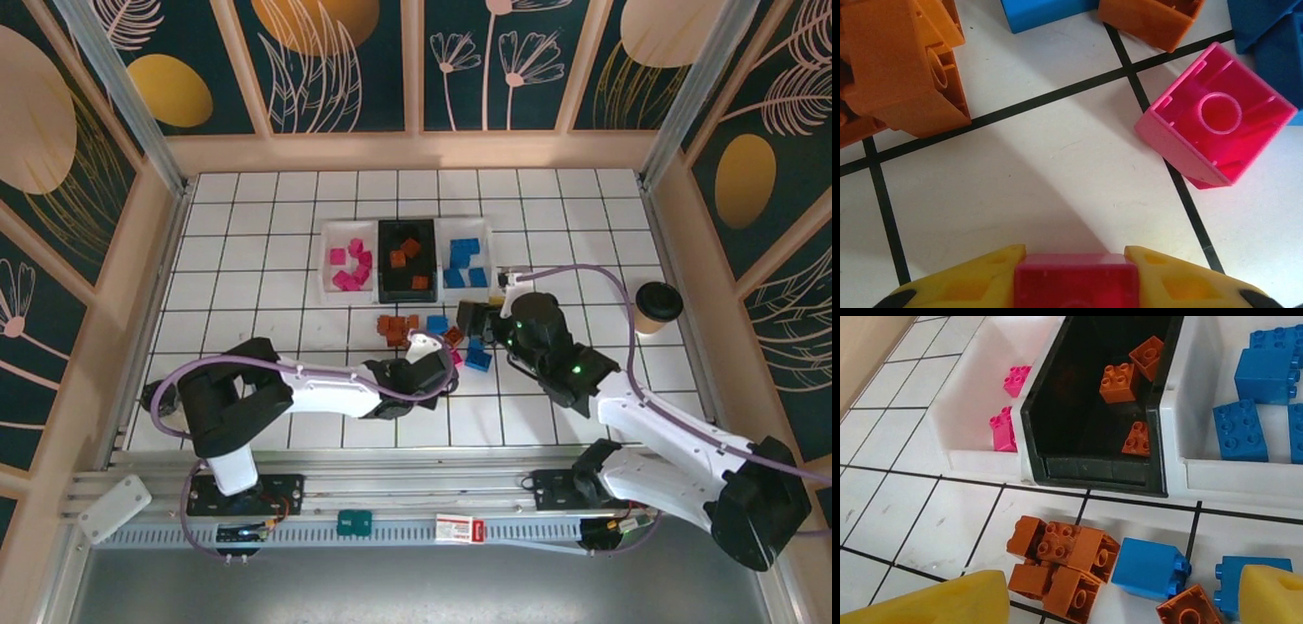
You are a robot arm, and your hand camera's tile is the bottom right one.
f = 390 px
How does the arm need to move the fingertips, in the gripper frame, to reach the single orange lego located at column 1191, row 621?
right 4.5 cm; down 12.8 cm; forward 9.5 cm
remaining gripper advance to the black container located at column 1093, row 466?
19.7 cm
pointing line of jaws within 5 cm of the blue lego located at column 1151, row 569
no
